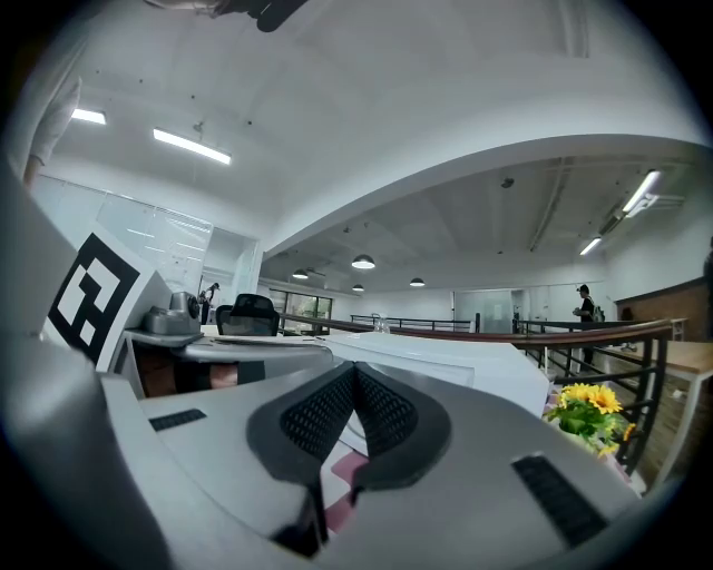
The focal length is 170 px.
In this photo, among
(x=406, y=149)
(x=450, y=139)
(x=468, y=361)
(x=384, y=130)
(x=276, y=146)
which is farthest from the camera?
(x=276, y=146)

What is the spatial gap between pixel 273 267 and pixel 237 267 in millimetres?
3142

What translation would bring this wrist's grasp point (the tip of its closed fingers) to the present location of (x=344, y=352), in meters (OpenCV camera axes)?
(-0.023, 0.097, 0.234)

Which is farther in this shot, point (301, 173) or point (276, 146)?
point (301, 173)

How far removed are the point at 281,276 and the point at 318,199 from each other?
4.665 metres

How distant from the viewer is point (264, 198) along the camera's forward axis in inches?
124.88

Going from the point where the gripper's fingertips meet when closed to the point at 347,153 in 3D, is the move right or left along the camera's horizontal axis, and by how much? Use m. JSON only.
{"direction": "left", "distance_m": 0.152}

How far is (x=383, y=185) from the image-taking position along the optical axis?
1.348 meters

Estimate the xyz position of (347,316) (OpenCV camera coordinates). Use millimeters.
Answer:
(-545, 1597, 7622)

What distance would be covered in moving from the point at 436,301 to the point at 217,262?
6.958 metres

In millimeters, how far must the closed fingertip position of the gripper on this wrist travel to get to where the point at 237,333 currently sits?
1311

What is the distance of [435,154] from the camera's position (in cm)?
106.5

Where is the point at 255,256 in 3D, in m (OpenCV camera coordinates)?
(-2.043, -0.507, 3.004)

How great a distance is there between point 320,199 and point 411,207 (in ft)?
8.039

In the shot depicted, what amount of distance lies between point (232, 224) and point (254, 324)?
106.94 inches

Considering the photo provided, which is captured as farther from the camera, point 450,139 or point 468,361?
point 450,139

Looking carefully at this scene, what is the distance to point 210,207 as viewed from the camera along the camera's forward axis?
7.908 ft

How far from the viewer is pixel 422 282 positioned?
5.930 m

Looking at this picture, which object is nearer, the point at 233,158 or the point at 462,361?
the point at 462,361

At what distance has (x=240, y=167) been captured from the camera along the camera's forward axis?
2.471 m

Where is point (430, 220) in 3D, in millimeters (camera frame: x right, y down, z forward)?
(1913, -1636, 4140)

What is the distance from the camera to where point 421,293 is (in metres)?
6.667

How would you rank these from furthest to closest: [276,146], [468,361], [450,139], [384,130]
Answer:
[276,146], [384,130], [450,139], [468,361]

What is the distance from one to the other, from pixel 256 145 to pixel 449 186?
3.658 m

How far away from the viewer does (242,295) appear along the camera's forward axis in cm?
108.7

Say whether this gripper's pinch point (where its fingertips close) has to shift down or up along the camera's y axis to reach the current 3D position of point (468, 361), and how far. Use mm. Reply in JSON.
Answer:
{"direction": "down", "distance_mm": 67}

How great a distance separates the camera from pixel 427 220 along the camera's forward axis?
414.4 centimetres
